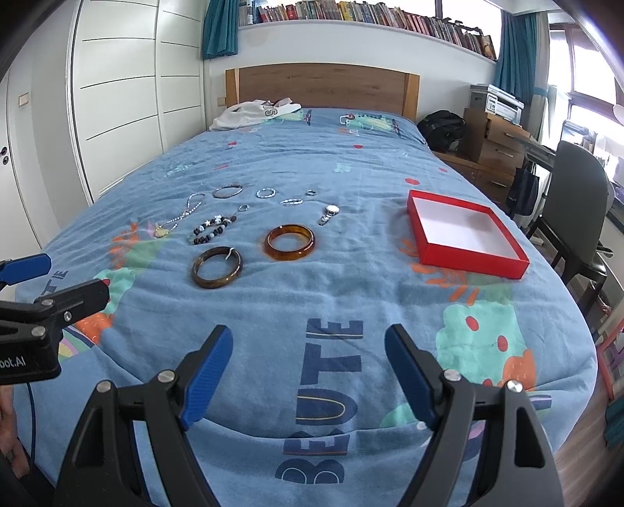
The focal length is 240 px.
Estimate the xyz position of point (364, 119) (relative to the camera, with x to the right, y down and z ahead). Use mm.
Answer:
(344, -888, 1271)

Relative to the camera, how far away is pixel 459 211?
0.442m

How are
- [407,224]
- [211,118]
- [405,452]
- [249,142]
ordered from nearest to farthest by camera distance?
[405,452] < [407,224] < [249,142] < [211,118]

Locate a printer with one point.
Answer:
[503, 101]

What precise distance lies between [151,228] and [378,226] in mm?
425

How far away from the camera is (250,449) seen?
6.07 inches

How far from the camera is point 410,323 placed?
246mm

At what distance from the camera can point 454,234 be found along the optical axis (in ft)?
1.286

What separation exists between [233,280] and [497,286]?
0.381 meters

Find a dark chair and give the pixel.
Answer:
(581,194)

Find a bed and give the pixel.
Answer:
[312, 312]

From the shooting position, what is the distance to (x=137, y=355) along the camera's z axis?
0.205 metres

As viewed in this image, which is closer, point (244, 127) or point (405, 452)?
point (405, 452)

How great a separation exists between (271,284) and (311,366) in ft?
0.377

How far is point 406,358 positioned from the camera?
0.279 feet

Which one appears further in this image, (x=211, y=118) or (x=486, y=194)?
(x=211, y=118)

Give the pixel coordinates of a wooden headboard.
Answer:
(323, 85)

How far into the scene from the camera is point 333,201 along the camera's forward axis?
457mm

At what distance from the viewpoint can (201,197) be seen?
0.480 m

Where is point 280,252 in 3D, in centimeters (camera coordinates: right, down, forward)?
(-3.9, -1.3, 32.9)

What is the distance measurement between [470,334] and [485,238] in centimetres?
26.4
